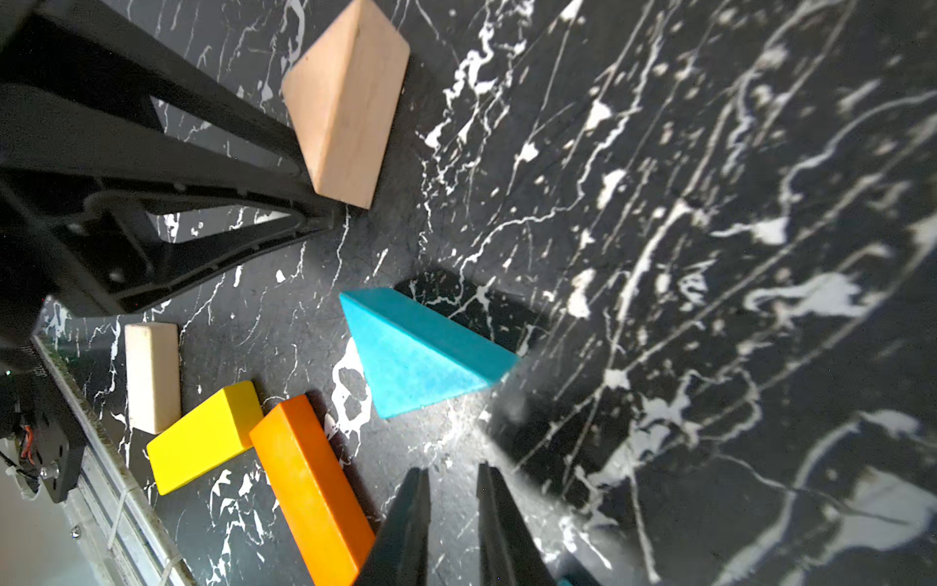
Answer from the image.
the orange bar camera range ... 5 in
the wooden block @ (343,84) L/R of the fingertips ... left
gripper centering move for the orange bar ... 2 in left, 2 in down
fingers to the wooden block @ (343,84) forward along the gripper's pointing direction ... 2 in
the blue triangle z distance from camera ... 4 in
